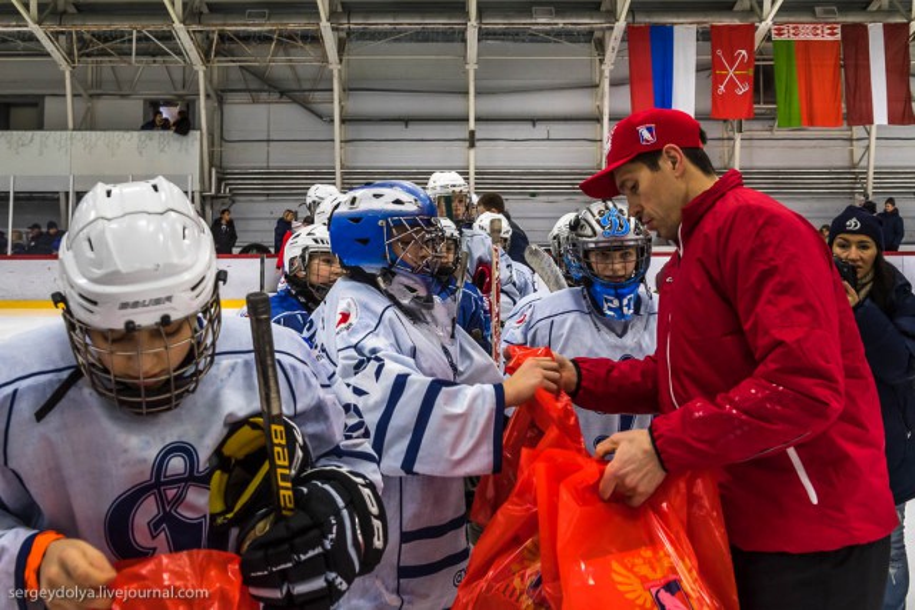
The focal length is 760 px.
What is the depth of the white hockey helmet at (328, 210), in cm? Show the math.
Endpoints: (337, 193), (316, 224)
Physical span: about 21.1 cm
Span in pixels = sqrt((337 - 316)^2 + (224 - 193)^2) = 37 px
Depth = focal length * physical span / span in pixels = 760 * 21.1 / 37 = 433.4 cm
